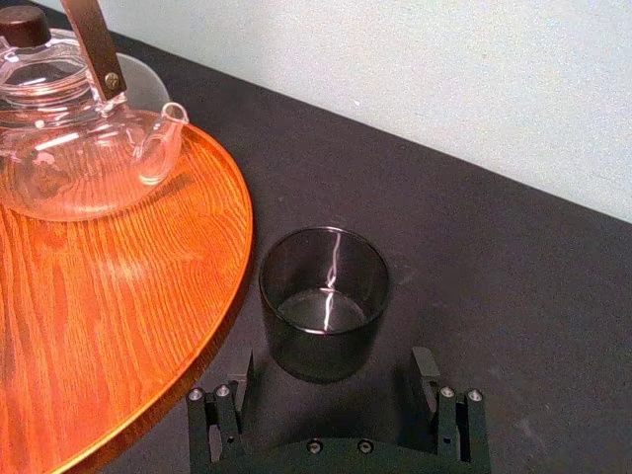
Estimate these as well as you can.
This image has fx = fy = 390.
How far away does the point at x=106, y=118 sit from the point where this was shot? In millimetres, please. About 243 mm.
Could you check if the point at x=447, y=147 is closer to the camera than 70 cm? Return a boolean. True
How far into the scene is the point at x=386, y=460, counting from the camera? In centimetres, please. About 11.8 cm.
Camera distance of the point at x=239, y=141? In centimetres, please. Approximately 36.4 cm.
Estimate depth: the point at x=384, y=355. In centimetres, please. Close to 22.6 cm.
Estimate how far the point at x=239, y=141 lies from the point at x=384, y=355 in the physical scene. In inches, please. Around 9.4 in.
